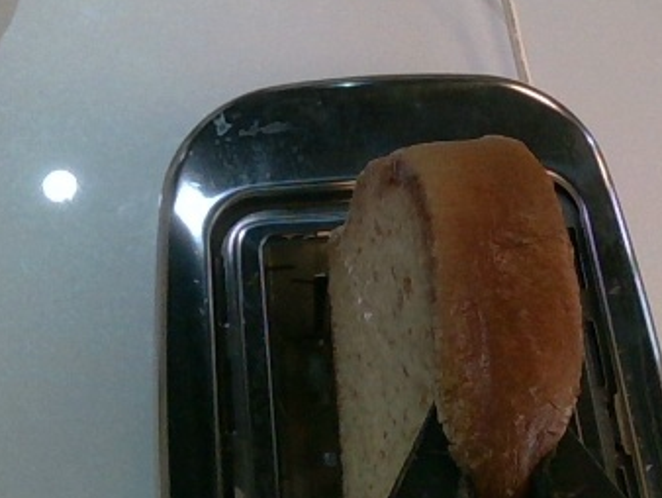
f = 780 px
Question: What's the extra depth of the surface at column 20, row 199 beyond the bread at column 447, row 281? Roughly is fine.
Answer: Around 36 centimeters.

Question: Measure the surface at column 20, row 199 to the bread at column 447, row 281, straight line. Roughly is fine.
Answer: Around 41 centimeters.

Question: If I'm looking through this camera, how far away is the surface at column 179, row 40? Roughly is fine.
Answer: Around 49 centimeters.

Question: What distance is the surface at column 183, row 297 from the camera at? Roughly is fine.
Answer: Around 24 centimeters.

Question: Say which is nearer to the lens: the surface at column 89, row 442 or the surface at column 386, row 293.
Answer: The surface at column 386, row 293.

